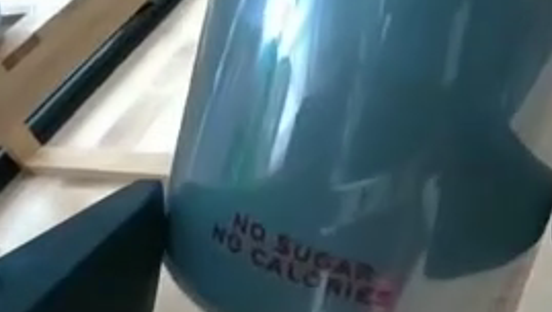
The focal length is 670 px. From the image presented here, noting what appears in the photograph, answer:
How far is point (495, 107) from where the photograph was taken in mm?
85

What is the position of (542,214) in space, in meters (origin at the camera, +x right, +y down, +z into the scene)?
(0.040, 0.009, 0.099)

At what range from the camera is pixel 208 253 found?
98mm

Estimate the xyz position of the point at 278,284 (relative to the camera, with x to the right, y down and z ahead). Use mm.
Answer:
(0, 17, 94)

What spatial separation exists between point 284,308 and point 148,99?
41.9 cm

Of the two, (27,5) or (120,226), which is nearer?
(120,226)

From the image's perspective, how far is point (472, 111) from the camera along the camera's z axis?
8.5cm

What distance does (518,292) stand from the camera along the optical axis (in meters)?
0.105

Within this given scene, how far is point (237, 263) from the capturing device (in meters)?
0.096

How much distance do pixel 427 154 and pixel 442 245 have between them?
13 mm

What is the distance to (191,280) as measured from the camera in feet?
0.332

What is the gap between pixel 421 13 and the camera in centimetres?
8.1

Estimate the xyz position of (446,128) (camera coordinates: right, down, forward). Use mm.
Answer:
(22, -4, 85)

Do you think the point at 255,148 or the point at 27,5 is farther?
the point at 27,5

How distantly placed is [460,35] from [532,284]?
210 mm

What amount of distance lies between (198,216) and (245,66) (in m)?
0.024

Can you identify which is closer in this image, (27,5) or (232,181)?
(232,181)

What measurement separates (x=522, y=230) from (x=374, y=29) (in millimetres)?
38

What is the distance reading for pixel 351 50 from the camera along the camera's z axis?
0.084 meters

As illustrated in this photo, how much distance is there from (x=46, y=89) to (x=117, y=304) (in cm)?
12.6

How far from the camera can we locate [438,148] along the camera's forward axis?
0.282 ft
